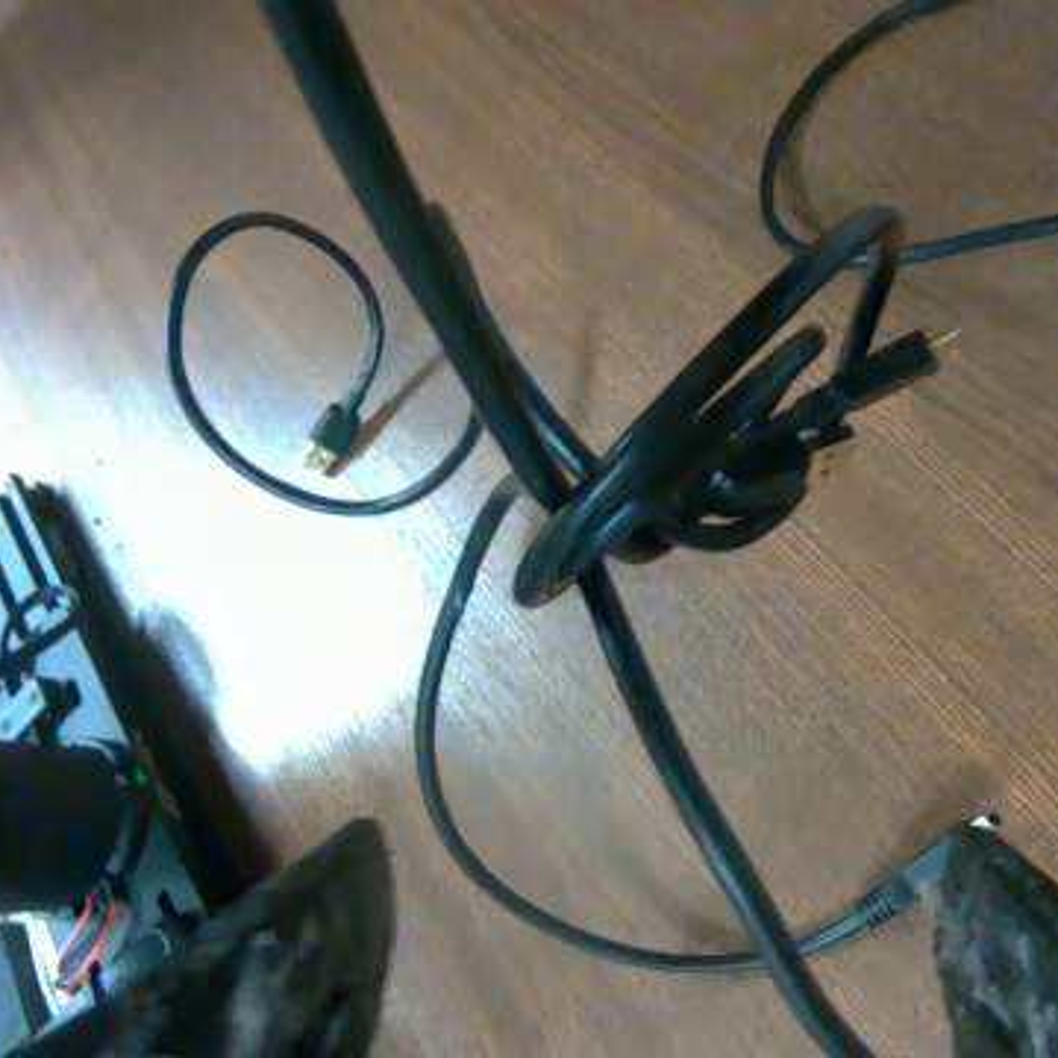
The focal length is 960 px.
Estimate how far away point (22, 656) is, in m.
0.412
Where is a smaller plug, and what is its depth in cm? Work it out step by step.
Position in the image: (336, 430)
Edges: (314, 472), (346, 409)
Span in pixels = √((346 − 314)² + (472 − 409)²) = 71 px
True span ≈ 3.2 cm
Depth = focal length × true span / span in pixels = 960 × 3.2 / 71 = 43.3 cm
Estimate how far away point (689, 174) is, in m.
0.397
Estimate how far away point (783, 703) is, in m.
0.321
